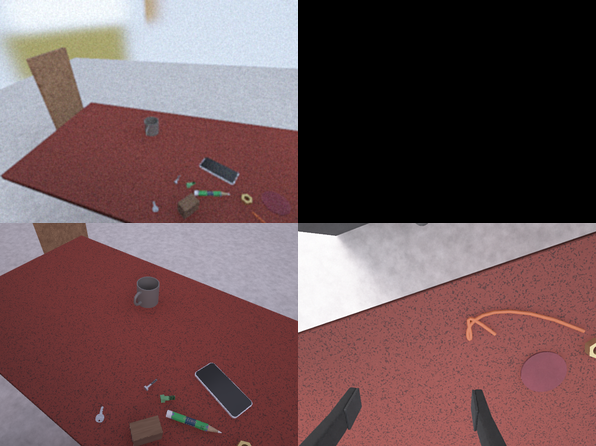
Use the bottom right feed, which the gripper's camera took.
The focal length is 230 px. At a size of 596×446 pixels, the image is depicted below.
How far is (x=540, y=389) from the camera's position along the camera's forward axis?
1.554ft

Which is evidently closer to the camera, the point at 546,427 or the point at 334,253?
the point at 546,427

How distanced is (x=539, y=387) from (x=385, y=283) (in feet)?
3.423

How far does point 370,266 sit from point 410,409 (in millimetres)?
981

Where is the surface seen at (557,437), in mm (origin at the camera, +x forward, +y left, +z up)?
(520, -245, -229)

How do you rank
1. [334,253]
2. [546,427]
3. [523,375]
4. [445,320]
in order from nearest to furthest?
[445,320], [523,375], [546,427], [334,253]

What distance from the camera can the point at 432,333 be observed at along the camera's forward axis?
0.438 meters

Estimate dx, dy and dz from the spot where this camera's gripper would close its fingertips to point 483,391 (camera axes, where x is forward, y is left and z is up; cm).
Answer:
(33.8, -9.3, -7.7)

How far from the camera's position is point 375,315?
427mm

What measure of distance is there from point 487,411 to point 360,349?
0.379m

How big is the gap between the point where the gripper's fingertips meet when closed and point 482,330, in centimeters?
30.9

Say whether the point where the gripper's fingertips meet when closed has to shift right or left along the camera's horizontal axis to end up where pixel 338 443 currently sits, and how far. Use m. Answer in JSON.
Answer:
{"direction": "left", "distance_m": 0.225}

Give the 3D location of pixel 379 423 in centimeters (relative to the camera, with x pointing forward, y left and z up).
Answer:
(51.0, 14.7, -19.4)

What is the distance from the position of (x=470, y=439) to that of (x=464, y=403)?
98 mm

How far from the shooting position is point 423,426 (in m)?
0.512

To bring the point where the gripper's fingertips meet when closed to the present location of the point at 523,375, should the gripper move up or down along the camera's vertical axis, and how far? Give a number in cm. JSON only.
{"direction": "down", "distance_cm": 4.2}

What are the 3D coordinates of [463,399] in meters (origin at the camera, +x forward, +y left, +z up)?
(0.487, -0.034, -0.135)

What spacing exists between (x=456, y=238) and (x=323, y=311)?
2.790ft

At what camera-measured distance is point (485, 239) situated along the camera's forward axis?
1.206m

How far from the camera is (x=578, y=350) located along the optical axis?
44.8 cm

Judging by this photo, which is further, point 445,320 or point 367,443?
point 367,443

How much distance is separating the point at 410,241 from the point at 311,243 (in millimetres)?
511

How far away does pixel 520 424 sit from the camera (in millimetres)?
508

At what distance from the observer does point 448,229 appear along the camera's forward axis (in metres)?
1.191

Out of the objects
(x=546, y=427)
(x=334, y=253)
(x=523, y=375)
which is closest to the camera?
(x=523, y=375)

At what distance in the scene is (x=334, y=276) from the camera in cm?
127.6

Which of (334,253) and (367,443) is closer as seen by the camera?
(367,443)
